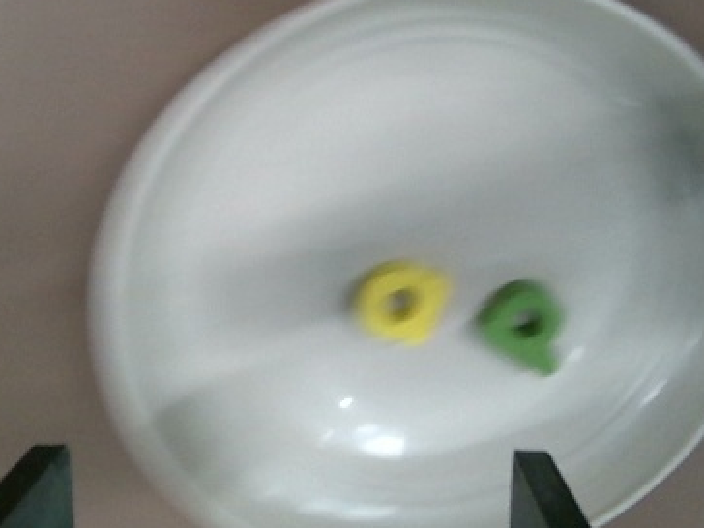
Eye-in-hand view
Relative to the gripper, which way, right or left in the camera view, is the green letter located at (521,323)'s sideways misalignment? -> right
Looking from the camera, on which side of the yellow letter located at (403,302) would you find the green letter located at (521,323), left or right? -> right
